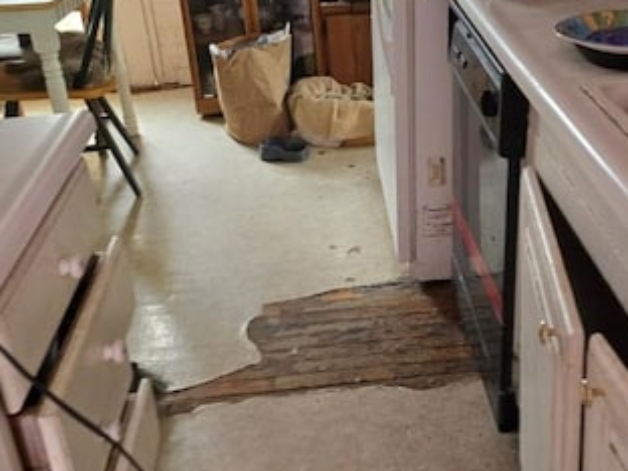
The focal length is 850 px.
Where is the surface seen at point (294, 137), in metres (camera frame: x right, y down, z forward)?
(-0.08, -0.41, 3.57)

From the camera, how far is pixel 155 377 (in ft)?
7.29

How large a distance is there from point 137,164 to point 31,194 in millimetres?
2350

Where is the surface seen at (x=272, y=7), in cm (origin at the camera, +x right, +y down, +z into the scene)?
(-18, -104, 385)

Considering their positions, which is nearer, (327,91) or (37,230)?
(37,230)

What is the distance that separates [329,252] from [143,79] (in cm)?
205

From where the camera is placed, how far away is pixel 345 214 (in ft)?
9.73

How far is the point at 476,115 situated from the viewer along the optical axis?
1.75 meters

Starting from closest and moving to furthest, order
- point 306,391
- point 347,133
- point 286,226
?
1. point 306,391
2. point 286,226
3. point 347,133

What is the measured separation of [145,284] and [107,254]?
1113 millimetres

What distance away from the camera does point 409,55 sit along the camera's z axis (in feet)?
7.28

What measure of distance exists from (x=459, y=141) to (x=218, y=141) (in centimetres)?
179

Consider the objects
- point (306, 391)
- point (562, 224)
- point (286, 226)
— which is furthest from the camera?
point (286, 226)

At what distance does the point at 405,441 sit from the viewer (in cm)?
192

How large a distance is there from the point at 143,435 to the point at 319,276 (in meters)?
0.97

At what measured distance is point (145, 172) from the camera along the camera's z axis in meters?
3.42

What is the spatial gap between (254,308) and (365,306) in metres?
0.32

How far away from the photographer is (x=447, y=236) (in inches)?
97.1

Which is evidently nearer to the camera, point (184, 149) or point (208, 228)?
point (208, 228)

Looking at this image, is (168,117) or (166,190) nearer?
(166,190)

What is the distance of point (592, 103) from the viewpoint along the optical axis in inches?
42.1

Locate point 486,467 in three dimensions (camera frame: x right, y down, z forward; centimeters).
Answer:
(37, 50, 182)

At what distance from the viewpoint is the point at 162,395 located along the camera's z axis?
84.6 inches
